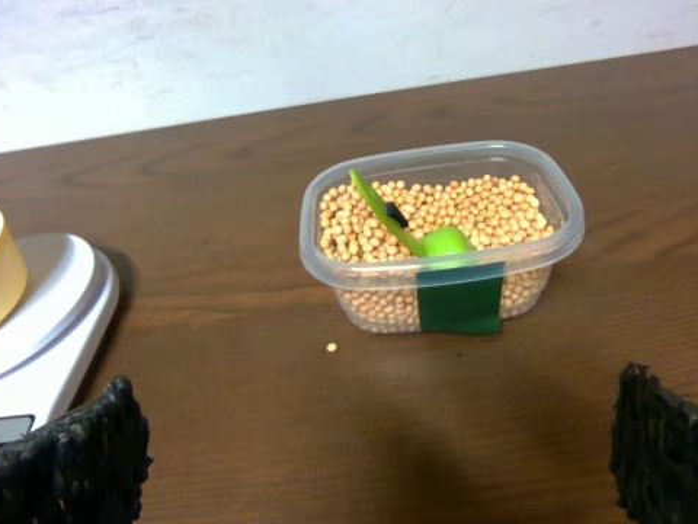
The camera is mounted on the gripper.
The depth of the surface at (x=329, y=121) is 54 cm.
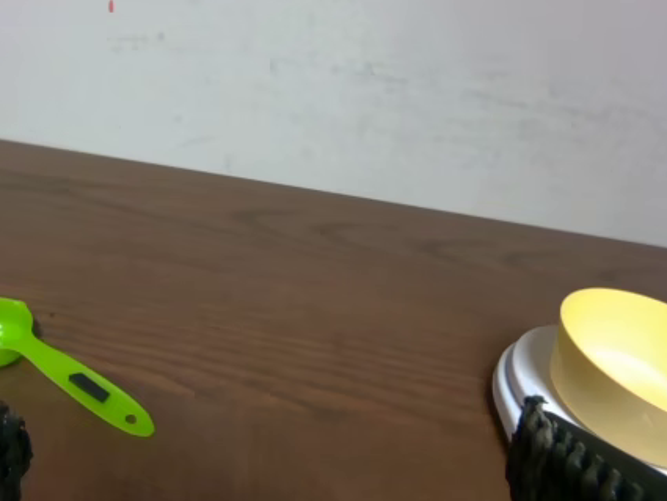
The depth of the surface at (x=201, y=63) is 54 cm.
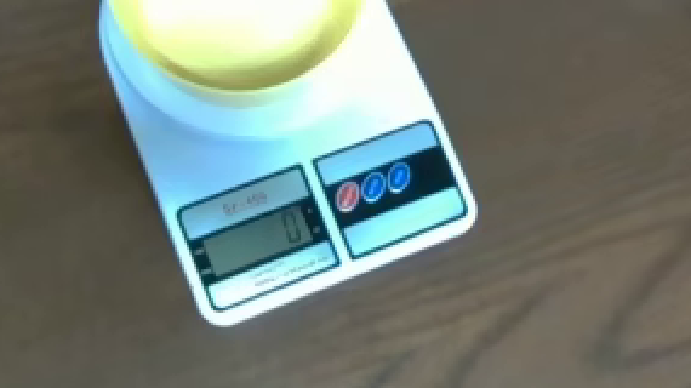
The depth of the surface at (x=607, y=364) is 41 cm.
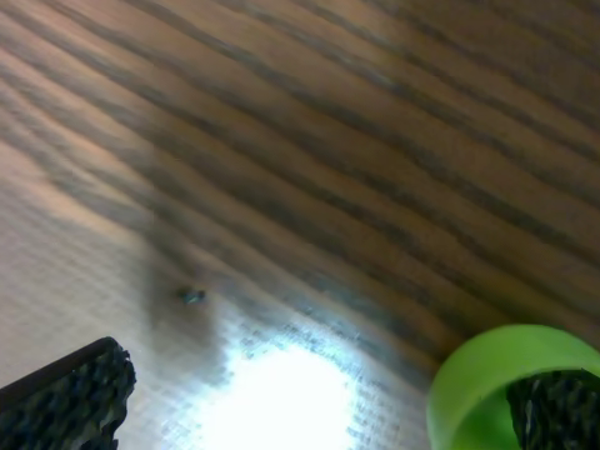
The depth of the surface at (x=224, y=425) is 11 cm.
